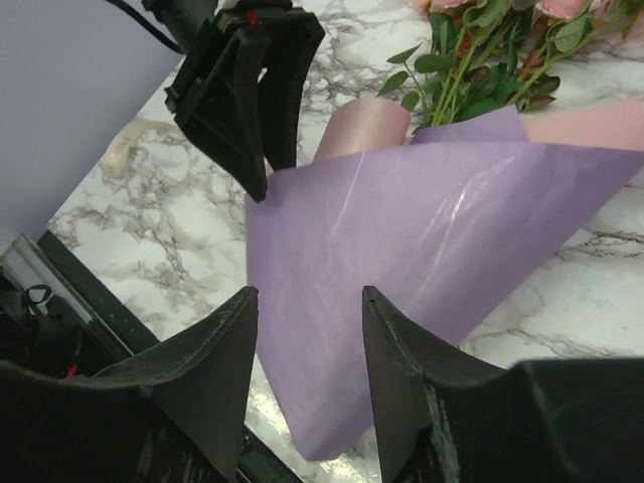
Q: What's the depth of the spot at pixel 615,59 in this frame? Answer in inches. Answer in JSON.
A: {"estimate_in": 15.2}
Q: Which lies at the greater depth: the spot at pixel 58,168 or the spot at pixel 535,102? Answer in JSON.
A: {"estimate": "spot at pixel 58,168"}
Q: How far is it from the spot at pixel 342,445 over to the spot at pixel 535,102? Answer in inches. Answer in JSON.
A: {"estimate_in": 14.3}
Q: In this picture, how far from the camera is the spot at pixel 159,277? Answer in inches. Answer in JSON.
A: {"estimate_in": 19.4}
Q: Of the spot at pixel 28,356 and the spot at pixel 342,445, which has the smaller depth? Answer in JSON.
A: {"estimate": "spot at pixel 342,445"}
